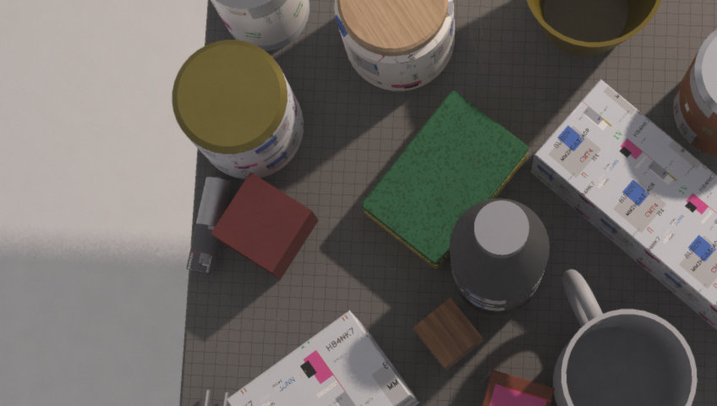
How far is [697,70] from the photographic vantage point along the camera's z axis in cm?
104.3

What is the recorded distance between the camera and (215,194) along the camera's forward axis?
115.6cm

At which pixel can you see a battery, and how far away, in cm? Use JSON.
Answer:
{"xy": [207, 223], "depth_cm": 115.3}

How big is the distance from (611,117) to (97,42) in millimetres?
1134

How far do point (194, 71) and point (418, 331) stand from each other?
222 millimetres

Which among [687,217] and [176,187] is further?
[176,187]

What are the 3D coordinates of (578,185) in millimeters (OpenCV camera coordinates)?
(141, -11, 1086)

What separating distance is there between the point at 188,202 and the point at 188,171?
3.9cm

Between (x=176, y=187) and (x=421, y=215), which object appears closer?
(x=421, y=215)

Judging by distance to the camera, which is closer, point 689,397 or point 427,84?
point 689,397

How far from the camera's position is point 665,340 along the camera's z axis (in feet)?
3.541

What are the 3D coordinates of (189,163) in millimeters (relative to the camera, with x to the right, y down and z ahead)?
(-207, -48, 2074)

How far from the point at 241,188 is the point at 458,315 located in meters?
0.167

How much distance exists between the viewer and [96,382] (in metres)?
2.043

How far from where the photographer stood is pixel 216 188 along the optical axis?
115.6 centimetres

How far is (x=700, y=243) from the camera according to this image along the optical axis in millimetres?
1076

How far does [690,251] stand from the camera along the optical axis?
1.075 metres

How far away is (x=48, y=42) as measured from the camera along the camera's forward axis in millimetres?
2109

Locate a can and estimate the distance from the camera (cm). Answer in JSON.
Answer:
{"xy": [238, 108], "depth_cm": 106.9}
